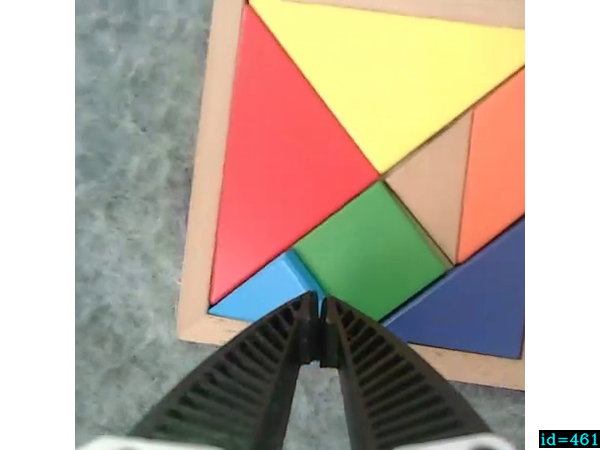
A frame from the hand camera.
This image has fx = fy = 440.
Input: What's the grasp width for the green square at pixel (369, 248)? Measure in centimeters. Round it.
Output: 4 cm
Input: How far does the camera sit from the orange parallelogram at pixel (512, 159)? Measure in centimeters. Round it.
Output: 15 cm
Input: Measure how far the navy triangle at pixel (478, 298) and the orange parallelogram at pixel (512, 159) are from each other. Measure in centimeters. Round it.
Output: 5 cm
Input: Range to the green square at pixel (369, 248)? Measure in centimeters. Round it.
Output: 15 cm
